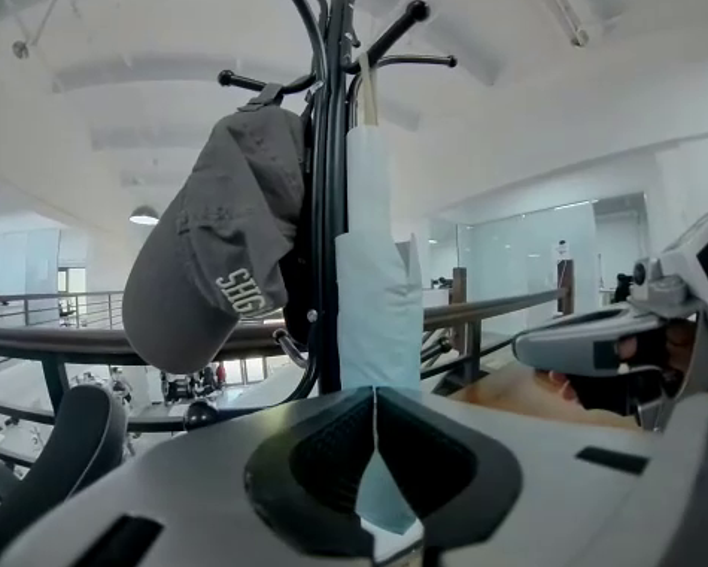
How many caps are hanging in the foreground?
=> There is one cap hanging in the foreground.
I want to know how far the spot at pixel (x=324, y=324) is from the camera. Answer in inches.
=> Approximately 8.3 inches
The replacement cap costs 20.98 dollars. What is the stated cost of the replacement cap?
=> 20.98 dollars
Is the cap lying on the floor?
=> No, it is hanging up.
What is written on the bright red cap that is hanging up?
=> The cap is grey, not red.
